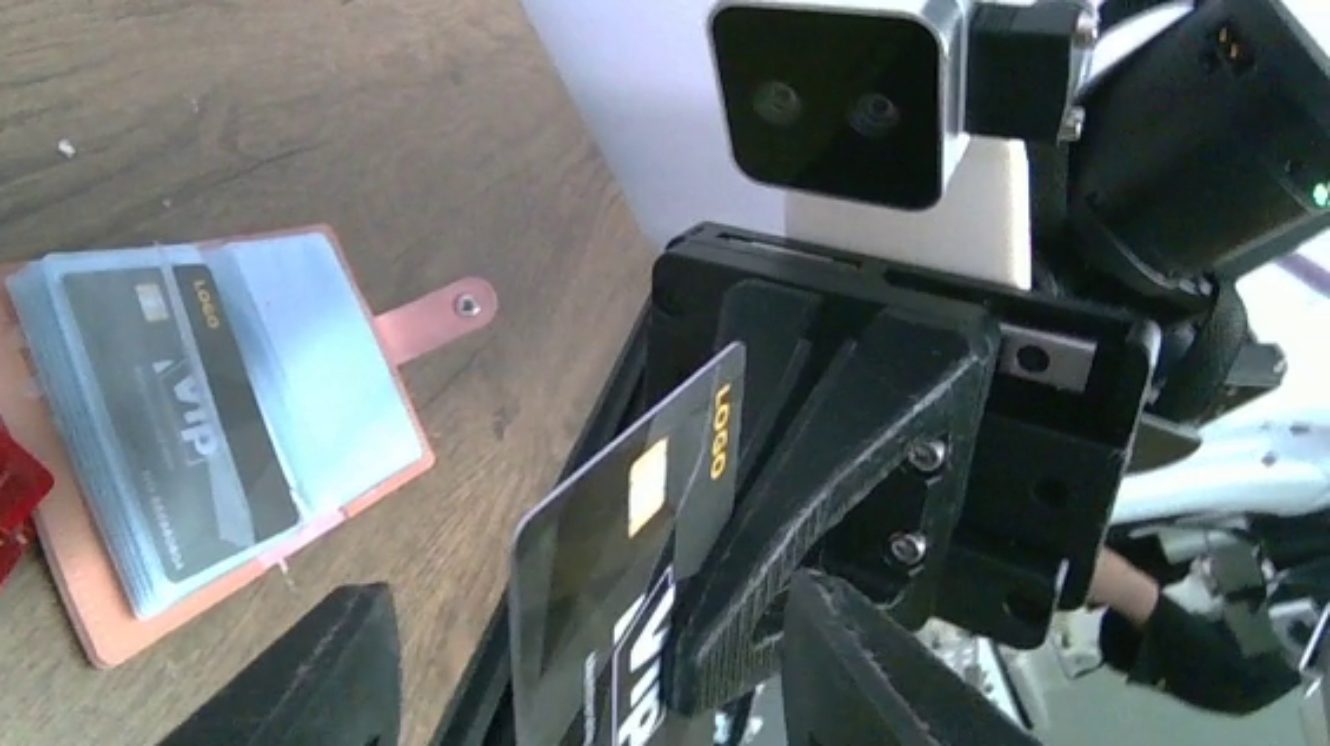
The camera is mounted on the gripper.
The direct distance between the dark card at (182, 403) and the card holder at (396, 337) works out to 12 centimetres.
